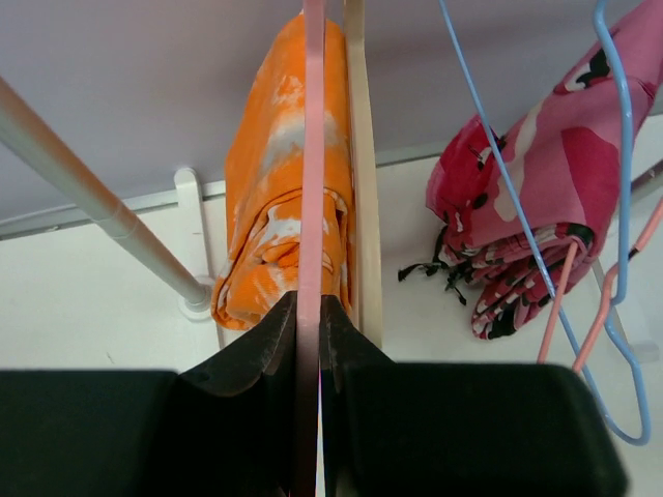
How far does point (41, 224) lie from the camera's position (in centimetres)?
56.6

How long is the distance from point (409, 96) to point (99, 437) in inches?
21.19

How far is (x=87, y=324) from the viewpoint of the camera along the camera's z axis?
20.36 inches

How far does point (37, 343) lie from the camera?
20.04 inches

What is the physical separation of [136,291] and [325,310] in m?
0.48

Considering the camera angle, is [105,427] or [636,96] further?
[636,96]

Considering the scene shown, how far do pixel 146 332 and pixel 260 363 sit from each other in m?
0.49

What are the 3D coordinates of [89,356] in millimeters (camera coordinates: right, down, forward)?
(-298, 128, 503)

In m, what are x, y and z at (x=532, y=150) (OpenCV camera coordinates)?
(0.171, -0.087, 0.333)

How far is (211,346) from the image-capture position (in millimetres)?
489

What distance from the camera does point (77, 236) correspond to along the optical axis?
55.9cm

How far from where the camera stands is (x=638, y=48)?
1.011ft

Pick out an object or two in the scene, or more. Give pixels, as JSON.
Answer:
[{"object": "trousers", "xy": [264, 207]}, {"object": "beige hanger", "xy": [357, 155]}, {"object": "thin light-blue hanger", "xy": [497, 155]}]

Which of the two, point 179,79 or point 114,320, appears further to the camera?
point 114,320

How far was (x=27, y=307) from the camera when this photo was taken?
52.5 centimetres

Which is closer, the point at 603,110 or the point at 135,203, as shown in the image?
the point at 603,110

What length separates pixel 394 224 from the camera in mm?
562

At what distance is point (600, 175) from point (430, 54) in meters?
0.26
